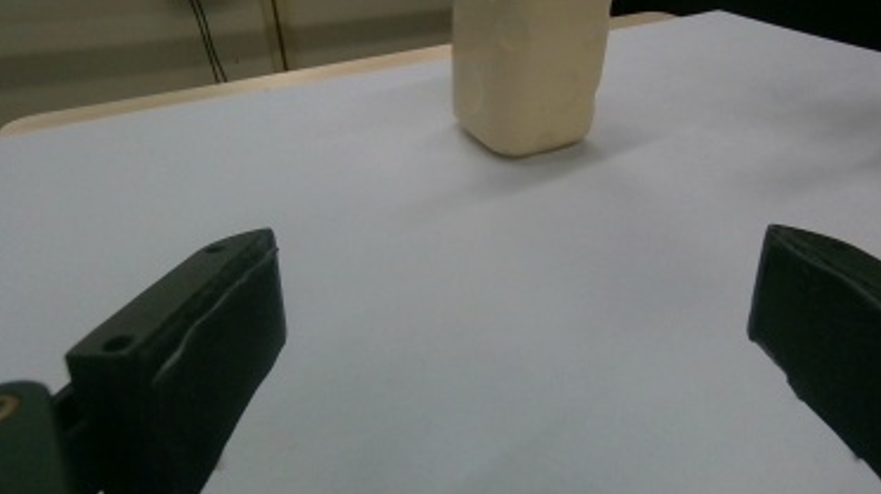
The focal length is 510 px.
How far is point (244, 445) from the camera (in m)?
0.175
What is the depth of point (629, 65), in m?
0.499
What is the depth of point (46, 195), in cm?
29.6
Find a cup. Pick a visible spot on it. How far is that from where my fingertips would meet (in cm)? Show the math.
Where the fingertips would meet: at (509, 249), depth ≈ 11.4 cm
Cup: at (530, 24), depth ≈ 28.4 cm
Ahead = object depth - fingertip depth = 28.4 - 11.4 = 17.0 cm
Right of the fingertips ≈ 2.6 cm
Down from the fingertips ≈ -11.3 cm
Total distance = sqrt(ahead^2 + right^2 + down^2) = sqrt(17.0^2 + 2.6^2 + (-11.3)^2) = 20.6 cm
